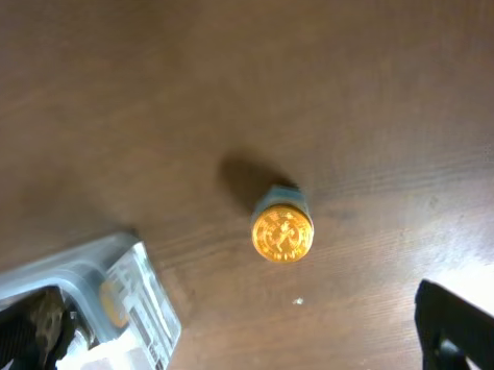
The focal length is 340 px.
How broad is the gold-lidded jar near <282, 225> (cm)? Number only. 3.8
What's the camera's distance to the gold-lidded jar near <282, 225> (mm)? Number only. 219
